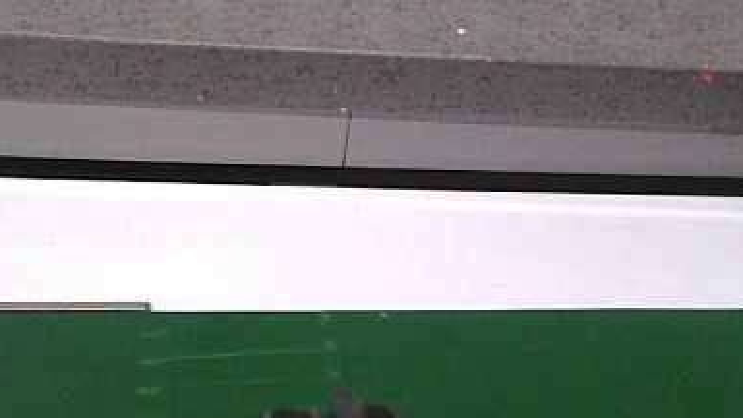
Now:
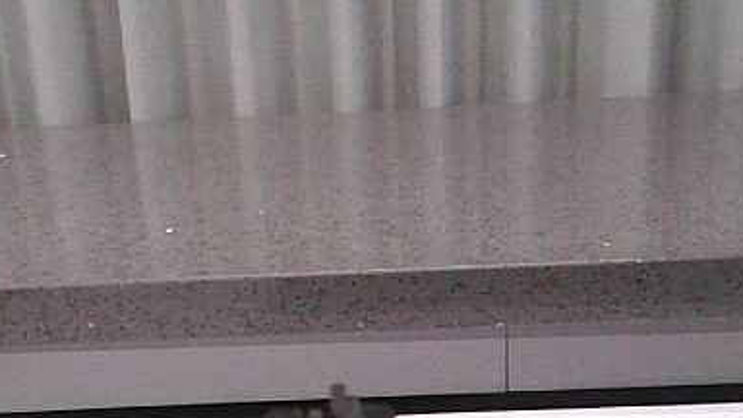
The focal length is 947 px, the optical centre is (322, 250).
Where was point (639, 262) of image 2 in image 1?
[489, 60]
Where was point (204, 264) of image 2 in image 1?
[28, 11]
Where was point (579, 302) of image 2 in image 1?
[424, 94]
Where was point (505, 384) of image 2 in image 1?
[342, 161]
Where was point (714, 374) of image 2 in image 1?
[540, 165]
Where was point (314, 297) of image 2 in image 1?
[151, 65]
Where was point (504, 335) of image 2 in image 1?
[346, 119]
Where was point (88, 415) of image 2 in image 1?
out of view
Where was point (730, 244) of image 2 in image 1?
[580, 45]
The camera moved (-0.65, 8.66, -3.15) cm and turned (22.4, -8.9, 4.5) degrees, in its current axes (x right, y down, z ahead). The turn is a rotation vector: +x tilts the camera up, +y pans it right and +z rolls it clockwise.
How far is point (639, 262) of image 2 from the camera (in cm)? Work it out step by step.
In image 1: (489, 60)
Lens distortion: small
Without the rotation = (489, 60) rotated by (-22.4, 8.9, -4.5) degrees = (646, 416)
Parallax in y = 416 - 262 = 154 px
Pixels from centre = 416 - 250 = 166 px
Depth = (focal length × move down - pixels from centre × move ahead) / parallax = (947 × 8.66 - 166 × (-3.15)) / 154 = (8201.02 - (-522.9)) / 154 = 8723.92 / 154 = 56.6 cm
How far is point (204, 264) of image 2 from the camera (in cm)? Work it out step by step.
In image 1: (28, 11)
Lens distortion: small
Without the rotation = (28, 11) rotated by (-22.4, 8.9, -4.5) degrees = (185, 406)
Parallax in y = 406 - 264 = 142 px
Pixels from centre = 406 - 250 = 156 px
Depth = (focal length × move down - pixels from centre × move ahead) / parallax = (947 × 8.66 - 156 × (-3.15)) / 142 = (8201.02 - (-491.4)) / 142 = 8692.42 / 142 = 61.2 cm
